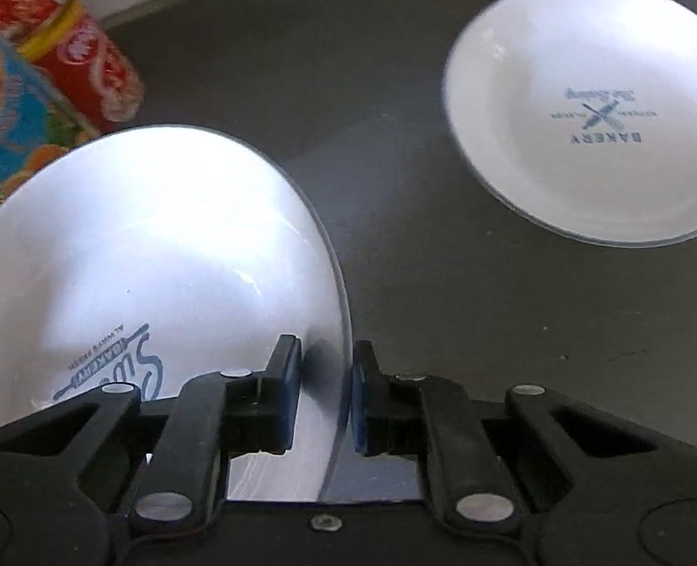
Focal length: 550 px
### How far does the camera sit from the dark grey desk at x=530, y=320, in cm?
24.3

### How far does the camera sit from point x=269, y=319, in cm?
17.0

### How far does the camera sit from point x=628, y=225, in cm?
22.8

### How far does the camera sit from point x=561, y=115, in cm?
26.9

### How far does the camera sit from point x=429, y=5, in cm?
32.8

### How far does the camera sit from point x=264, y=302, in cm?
17.3

